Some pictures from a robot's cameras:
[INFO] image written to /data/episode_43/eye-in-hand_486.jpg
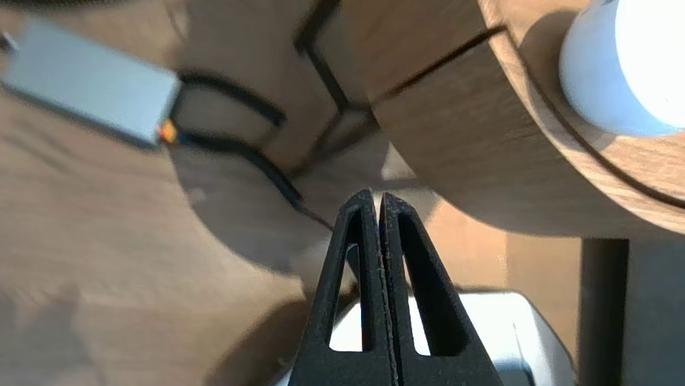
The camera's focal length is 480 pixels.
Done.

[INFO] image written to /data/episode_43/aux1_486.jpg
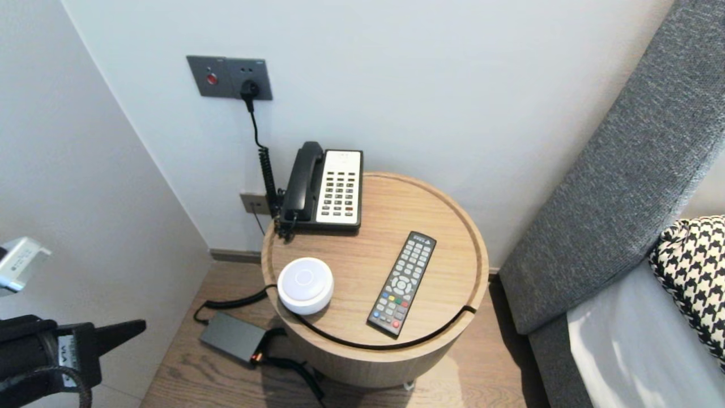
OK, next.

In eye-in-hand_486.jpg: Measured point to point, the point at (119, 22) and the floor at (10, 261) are 413 mm apart.
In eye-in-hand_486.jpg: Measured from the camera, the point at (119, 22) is 788 mm away.
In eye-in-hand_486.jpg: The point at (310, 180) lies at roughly 865 mm from the camera.
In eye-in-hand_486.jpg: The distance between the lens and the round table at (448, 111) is 318 mm.
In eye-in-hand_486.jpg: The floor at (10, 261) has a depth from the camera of 719 mm.
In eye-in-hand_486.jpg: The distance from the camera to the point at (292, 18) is 903 mm.
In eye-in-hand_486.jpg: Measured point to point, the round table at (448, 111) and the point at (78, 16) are 706 mm apart.
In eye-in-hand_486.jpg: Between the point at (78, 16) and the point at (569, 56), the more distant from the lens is the point at (78, 16).
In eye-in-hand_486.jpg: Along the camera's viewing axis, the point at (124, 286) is 769 mm out.
